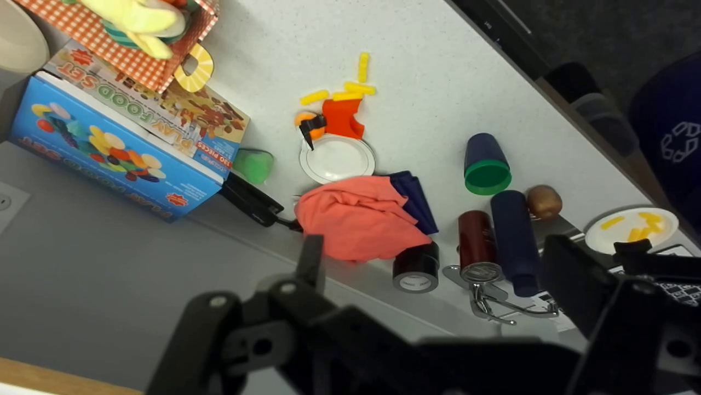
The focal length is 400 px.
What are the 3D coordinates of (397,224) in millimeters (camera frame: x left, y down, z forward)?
(-104, 61, 919)

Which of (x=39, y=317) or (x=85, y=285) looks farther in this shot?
(x=85, y=285)

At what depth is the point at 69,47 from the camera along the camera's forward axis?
58.0 cm

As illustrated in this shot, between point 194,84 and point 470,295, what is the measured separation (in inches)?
37.91

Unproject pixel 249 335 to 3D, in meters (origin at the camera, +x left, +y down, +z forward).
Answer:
(0.028, 0.038, 0.111)

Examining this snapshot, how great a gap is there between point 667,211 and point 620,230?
0.093m

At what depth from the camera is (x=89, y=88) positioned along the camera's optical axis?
563mm

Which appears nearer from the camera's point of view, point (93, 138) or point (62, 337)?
point (93, 138)

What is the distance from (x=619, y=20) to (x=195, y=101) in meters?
1.481

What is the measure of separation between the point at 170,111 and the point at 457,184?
56.8 centimetres

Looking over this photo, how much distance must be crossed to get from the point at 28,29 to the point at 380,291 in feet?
3.005

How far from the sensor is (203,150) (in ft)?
2.118

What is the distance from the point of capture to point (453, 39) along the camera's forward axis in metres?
0.610

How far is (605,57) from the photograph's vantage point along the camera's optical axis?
1.525 meters

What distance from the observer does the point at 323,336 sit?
9.0cm

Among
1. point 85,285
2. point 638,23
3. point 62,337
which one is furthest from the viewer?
point 638,23

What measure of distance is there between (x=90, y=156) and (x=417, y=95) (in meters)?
0.535

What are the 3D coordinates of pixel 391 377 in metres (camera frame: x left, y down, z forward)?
(-0.007, 0.034, 0.076)

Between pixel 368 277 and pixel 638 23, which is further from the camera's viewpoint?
pixel 638 23

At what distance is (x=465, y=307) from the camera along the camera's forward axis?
125.8cm

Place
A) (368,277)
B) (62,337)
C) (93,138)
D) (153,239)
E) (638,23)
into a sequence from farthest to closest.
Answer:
(638,23) → (368,277) → (153,239) → (62,337) → (93,138)

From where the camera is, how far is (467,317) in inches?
49.66

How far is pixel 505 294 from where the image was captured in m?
1.166
